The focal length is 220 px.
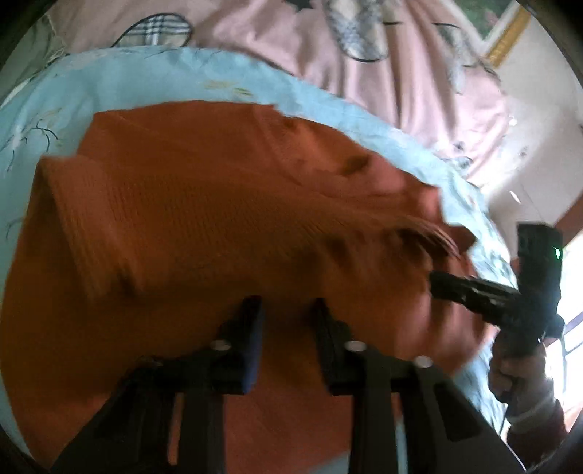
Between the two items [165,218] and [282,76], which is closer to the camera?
[165,218]

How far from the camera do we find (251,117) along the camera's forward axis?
0.620ft

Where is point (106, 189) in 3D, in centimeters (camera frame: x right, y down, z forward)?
(-10.7, -3.3, 9.8)

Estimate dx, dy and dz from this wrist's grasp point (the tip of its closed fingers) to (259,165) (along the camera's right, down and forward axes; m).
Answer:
(-0.023, -0.102, 0.052)

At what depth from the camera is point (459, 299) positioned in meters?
0.15

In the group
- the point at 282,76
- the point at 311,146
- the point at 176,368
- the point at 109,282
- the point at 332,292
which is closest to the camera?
the point at 176,368

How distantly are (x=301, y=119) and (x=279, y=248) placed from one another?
160 millimetres

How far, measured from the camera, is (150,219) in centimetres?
11.0

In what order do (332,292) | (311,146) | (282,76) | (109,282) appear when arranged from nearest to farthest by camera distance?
(109,282), (332,292), (311,146), (282,76)

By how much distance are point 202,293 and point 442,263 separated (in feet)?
0.73

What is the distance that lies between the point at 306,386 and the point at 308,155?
0.20 m

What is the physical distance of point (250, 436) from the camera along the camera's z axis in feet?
0.27

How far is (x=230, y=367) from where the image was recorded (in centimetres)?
7.0

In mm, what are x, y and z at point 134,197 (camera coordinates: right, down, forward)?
(-90, -28, 108)

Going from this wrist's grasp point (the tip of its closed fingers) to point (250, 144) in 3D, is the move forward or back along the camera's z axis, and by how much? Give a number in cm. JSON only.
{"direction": "forward", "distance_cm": 5.2}

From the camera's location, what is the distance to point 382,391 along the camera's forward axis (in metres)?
0.05

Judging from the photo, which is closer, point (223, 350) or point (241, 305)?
point (223, 350)

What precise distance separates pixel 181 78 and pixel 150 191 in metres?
0.18

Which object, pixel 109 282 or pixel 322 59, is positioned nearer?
pixel 109 282

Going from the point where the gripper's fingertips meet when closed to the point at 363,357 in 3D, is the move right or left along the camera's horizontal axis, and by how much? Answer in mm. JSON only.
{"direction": "right", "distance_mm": 28}

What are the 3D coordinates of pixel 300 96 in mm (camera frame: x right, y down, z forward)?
(19, -213, 274)

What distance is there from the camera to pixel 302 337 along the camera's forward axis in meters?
0.12

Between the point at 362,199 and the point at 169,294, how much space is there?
20.3 cm

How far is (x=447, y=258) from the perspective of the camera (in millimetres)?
193

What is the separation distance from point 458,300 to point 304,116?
277 mm

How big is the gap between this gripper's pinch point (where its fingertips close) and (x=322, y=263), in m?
0.04

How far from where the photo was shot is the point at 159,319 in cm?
9.3
